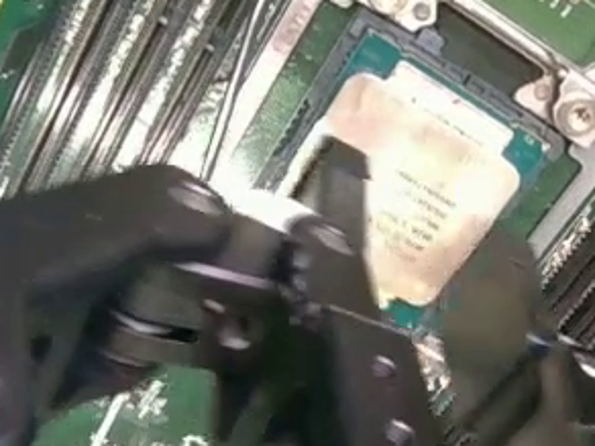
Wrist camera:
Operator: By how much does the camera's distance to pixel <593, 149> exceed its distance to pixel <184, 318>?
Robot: Something like 62 millimeters.
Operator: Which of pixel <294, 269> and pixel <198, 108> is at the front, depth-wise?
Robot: Pixel <294, 269> is in front.
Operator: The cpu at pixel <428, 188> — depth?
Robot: It's 170 millimeters away.
